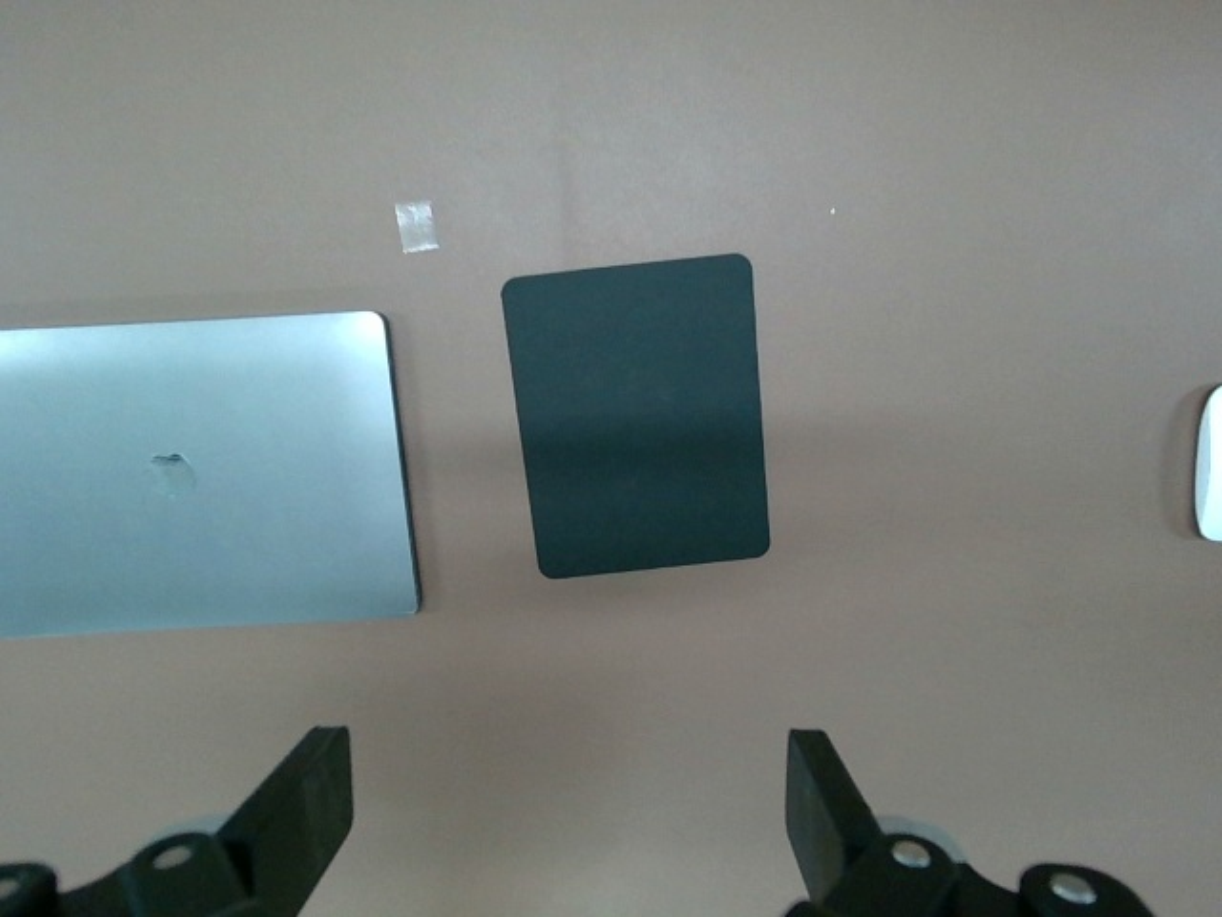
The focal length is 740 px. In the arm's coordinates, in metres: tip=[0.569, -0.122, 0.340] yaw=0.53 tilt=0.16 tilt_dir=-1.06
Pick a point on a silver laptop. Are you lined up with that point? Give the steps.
Silver laptop: at (201, 472)
Spot straight below the gripper: (602, 434)
Error right in the image ≈ -0.268 m
Error up in the image ≈ -0.019 m
Image right, in the arm's axes = (cos(yaw), sin(yaw)) = (cos(0.53), sin(0.53)) = (0.863, 0.506)
Image up, in the arm's axes = (-sin(yaw), cos(yaw)) = (-0.506, 0.863)
Move = error right · image right + error up · image up = -0.268 · (0.863, 0.506) + (-0.019) · (-0.506, 0.863) = (-0.222, -0.152) m
New position = tip + move = (0.569, -0.122) + (-0.222, -0.152) = (0.347, -0.274) m
Distance to move = √((-0.222)² + (-0.152)²) = 0.269 m
Lined up (within 0.02 m)? 0.269 ≥ 0.02, so no
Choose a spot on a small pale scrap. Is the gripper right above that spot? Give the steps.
Small pale scrap: at (417, 234)
Spot straight below the gripper: (602, 434)
Error right in the image ≈ -0.115 m
Error up in the image ≈ 0.131 m
Image right, in the arm's axes = (cos(yaw), sin(yaw)) = (cos(0.53), sin(0.53)) = (0.863, 0.506)
Image up, in the arm's axes = (-sin(yaw), cos(yaw)) = (-0.506, 0.863)
Move = error right · image right + error up · image up = -0.115 · (0.863, 0.506) + 0.131 · (-0.506, 0.863) = (-0.166, 0.055) m
New position = tip + move = (0.569, -0.122) + (-0.166, 0.055) = (0.403, -0.067) m
Distance to move = √((-0.166)² + 0.055²) = 0.175 m
Lined up (within 0.02 m)? 0.175 ≥ 0.02, so no
